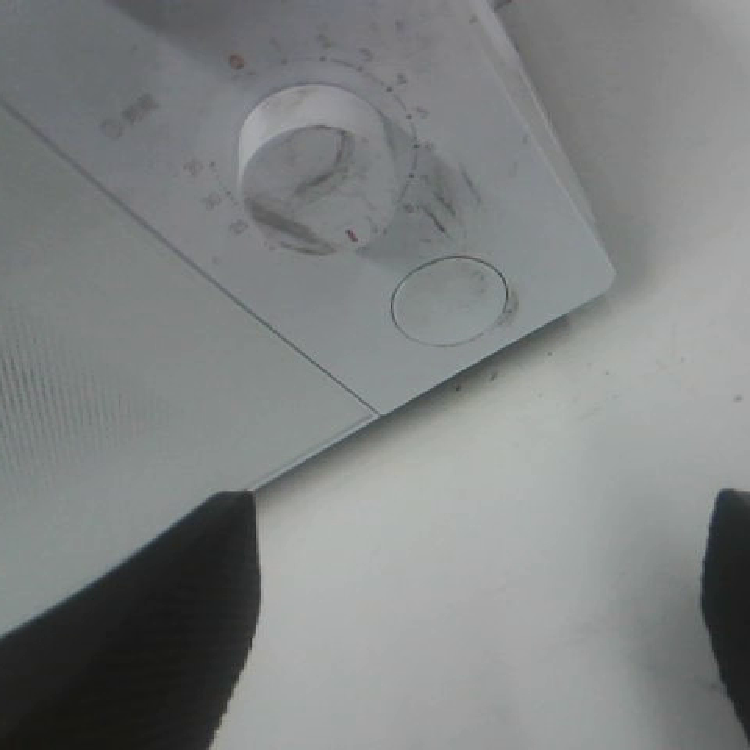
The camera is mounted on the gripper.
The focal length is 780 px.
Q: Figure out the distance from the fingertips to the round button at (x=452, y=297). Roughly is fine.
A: 122 millimeters
